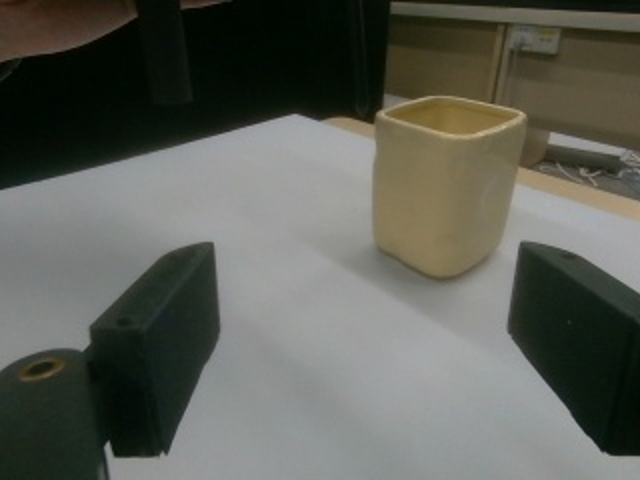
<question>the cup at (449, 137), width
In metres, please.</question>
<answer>approximately 0.097 metres</answer>
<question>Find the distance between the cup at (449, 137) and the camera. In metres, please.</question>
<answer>approximately 0.262 metres</answer>
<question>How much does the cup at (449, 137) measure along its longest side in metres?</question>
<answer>approximately 0.140 metres</answer>
